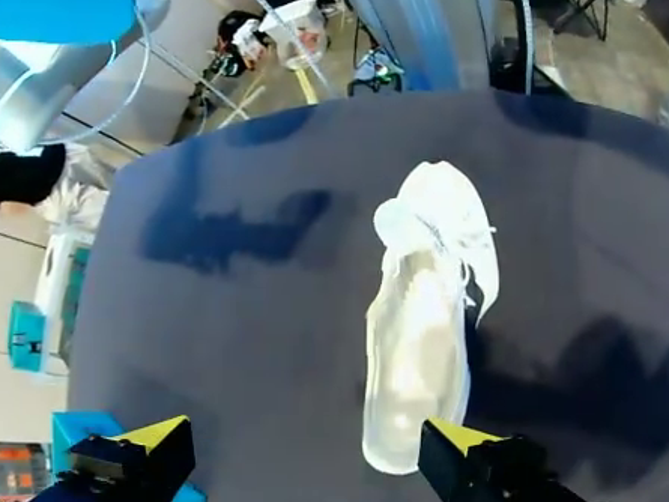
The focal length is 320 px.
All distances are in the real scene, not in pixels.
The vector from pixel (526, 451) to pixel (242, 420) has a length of 38.3 cm.
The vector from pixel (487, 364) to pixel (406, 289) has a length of 13.1 cm.
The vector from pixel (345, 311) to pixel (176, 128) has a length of 239.9 cm.
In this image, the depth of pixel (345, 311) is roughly 35.1 cm.
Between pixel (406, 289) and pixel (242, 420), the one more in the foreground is pixel (406, 289).
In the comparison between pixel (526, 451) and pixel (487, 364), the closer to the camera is pixel (526, 451).
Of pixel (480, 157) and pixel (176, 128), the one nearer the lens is pixel (480, 157).
